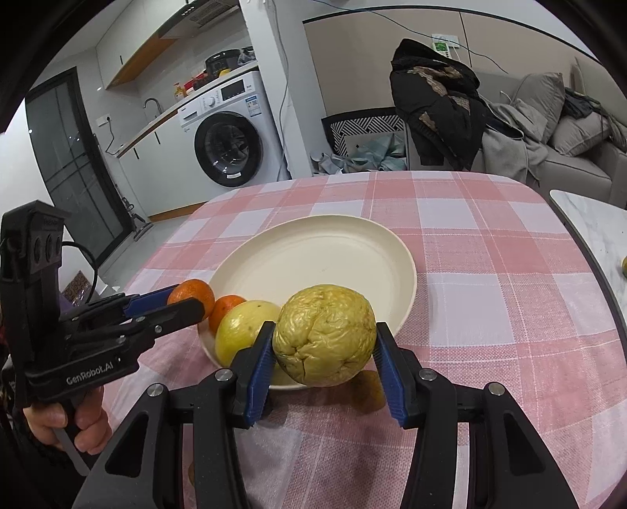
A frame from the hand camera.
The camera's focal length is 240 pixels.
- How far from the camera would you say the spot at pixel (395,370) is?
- 0.081 m
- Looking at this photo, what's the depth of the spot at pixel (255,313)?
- 0.146 m
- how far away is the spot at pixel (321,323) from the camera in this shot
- 0.092 m
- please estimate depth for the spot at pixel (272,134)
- 1.102 m
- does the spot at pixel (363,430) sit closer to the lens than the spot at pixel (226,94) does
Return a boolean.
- true
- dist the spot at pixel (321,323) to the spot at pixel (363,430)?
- 0.091 m
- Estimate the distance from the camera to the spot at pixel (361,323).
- 0.096 m
